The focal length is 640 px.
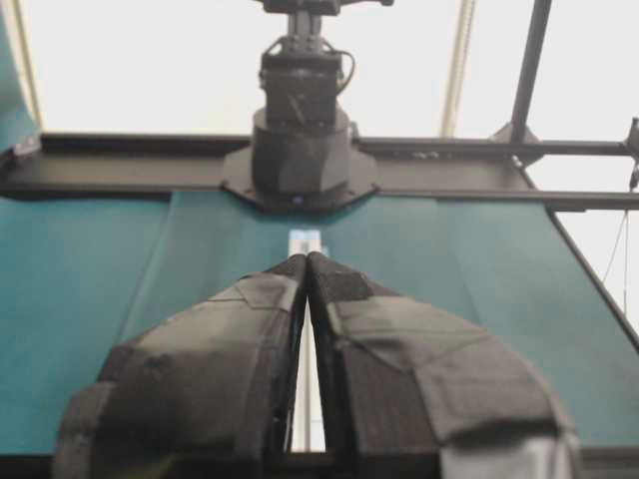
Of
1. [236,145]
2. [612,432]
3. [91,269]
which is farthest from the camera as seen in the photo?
[236,145]

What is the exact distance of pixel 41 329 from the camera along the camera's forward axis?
0.50 metres

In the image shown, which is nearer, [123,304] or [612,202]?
[123,304]

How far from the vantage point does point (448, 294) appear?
540 mm

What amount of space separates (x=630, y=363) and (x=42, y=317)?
1.512ft

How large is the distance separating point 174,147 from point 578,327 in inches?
21.19

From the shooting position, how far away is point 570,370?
1.552ft

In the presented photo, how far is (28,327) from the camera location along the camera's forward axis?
0.50 meters

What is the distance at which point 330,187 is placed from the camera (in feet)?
2.22

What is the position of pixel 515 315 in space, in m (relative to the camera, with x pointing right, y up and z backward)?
(0.173, -0.067, -0.528)

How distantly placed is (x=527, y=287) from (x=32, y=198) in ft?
1.71

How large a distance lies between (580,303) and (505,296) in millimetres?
63

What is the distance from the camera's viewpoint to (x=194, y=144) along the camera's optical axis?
2.702 ft

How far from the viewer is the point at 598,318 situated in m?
0.53

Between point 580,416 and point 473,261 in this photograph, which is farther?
point 473,261

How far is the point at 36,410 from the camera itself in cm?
42.2

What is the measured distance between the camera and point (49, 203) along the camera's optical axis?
2.251 ft

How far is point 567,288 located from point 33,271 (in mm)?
476

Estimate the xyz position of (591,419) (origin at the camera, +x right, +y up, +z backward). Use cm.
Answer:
(19.4, -12.6, -43.2)

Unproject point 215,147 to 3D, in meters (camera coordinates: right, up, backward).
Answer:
(-0.120, 0.115, -0.825)

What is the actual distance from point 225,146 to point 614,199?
1.553 feet

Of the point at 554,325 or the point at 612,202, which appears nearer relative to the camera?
the point at 554,325

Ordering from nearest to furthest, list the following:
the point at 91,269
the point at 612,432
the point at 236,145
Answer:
the point at 612,432 < the point at 91,269 < the point at 236,145
